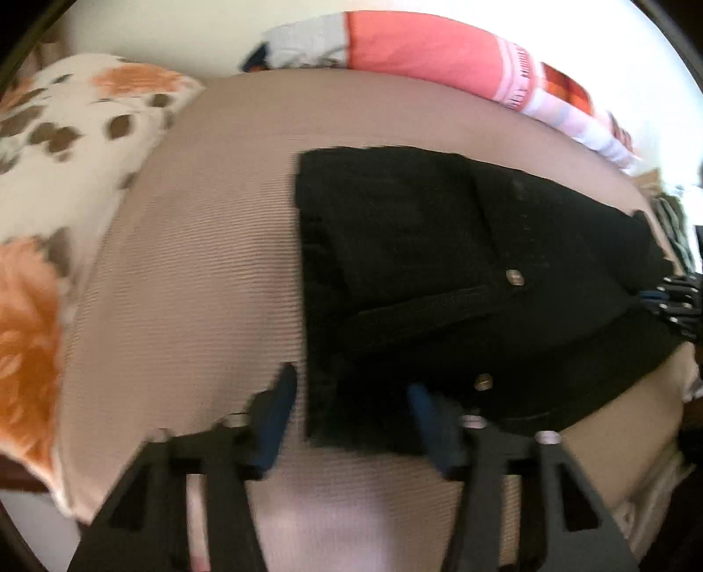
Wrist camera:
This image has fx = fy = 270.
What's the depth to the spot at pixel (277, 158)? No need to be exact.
0.25 m

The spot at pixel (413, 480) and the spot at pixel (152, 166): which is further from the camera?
the spot at pixel (152, 166)

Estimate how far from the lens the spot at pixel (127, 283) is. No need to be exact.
0.18 m

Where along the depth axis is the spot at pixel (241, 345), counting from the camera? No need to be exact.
0.18 m

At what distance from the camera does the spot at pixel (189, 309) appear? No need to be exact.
0.18 m

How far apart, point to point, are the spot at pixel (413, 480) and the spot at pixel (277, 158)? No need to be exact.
0.31 m

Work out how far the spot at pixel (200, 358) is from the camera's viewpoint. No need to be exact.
0.17 m

